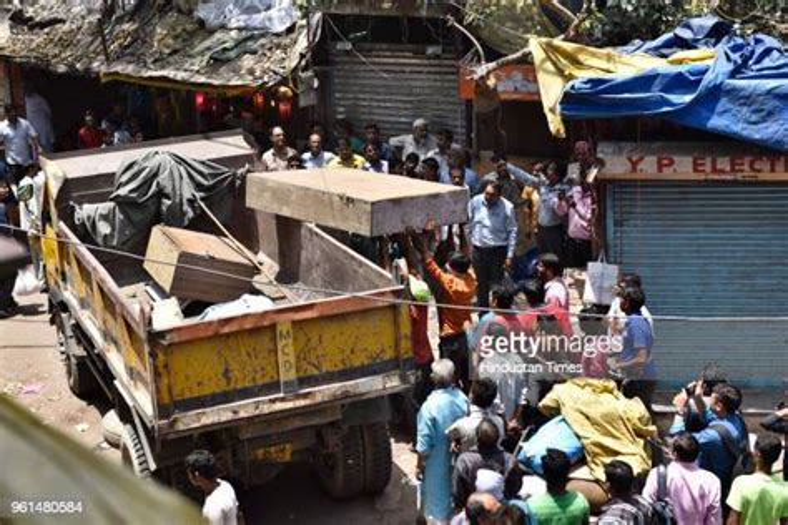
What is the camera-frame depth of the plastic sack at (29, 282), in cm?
1123.4
